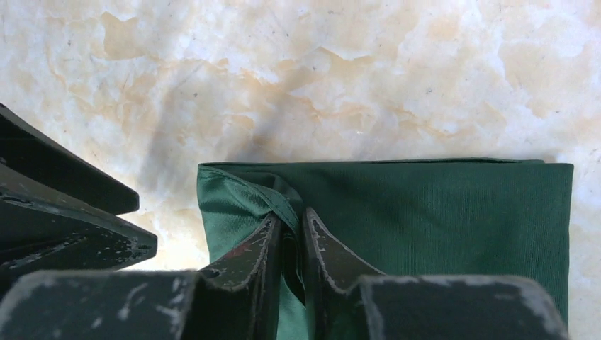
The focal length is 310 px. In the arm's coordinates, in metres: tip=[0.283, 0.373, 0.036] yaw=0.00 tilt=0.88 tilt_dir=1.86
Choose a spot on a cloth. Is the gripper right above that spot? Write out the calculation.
Cloth: at (436, 216)
Going straight down, the gripper lands at: (303, 208)
Offset right in the image: about 0.066 m
Offset up in the image: about 0.000 m
Image right, in the arm's axes = (cos(yaw), sin(yaw)) = (cos(0.00), sin(0.00)) = (1.000, 0.000)
Image up, in the arm's axes = (-sin(yaw), cos(yaw)) = (0.000, 1.000)
Move = offset right * image right + offset up * image up = 0.066 * (1.000, 0.000) + 0.000 * (0.000, 1.000) = (0.066, 0.000) m
Goal = tip + move = (0.283, 0.373) + (0.066, 0.000) = (0.349, 0.373) m
Distance to move = sqrt(0.066^2 + 0.000^2) = 0.066 m
Lined up (within 0.02 m)? 0.066 >= 0.02, so no
